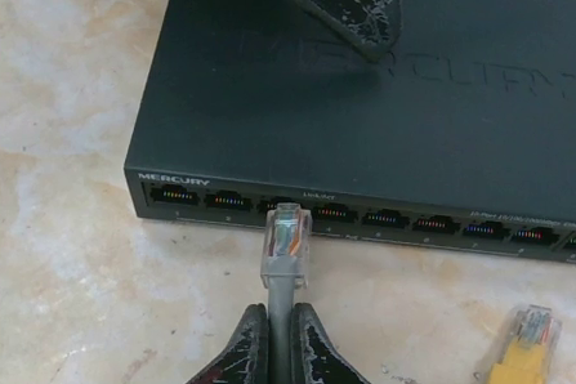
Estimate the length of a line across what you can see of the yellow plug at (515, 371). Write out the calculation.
Actual size: about 1.3 cm
Endpoints: (495, 365), (545, 381)
Apparent size = sqrt((545 - 495)^2 + (381 - 365)^2) = 52 px
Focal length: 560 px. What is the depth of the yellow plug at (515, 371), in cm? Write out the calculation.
Depth = focal length * actual size / apparent size = 560 * 1.3 / 52 = 14.0 cm
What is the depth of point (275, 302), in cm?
13.3
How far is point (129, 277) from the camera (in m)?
0.155
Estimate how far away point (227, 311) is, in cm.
15.4
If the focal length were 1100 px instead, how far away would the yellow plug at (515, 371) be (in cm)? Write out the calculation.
Depth = focal length * actual size / apparent size = 1100 * 1.3 / 52 = 27.5 cm
